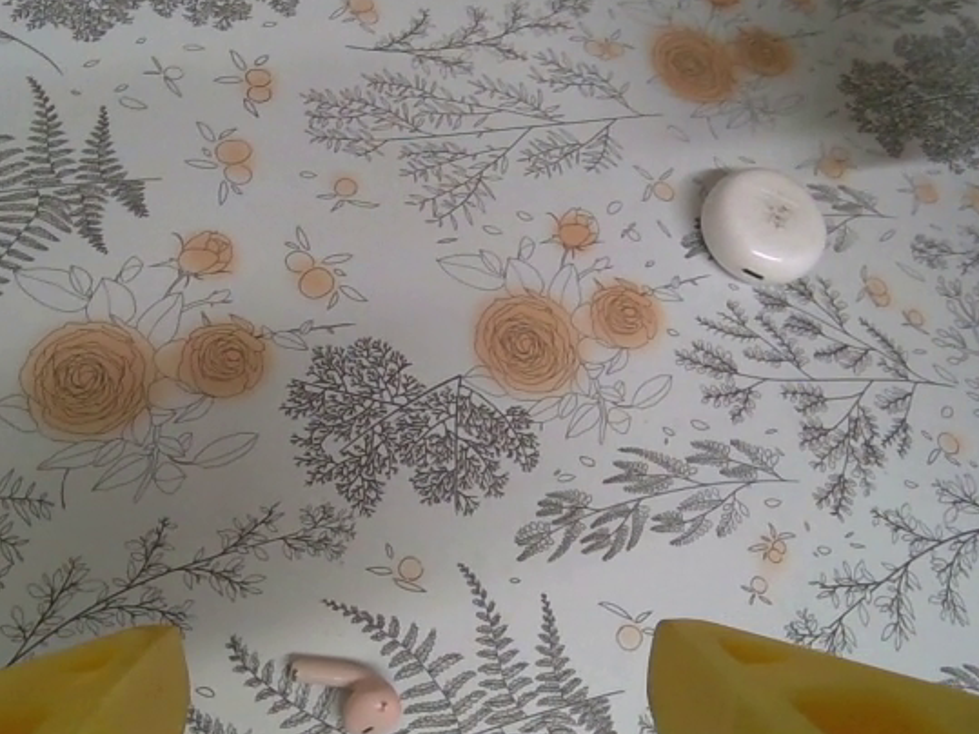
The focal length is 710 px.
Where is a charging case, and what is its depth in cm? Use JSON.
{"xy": [763, 224], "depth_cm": 26.8}
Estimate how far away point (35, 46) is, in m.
0.26
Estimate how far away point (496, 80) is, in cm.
29.7
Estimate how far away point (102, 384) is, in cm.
22.2
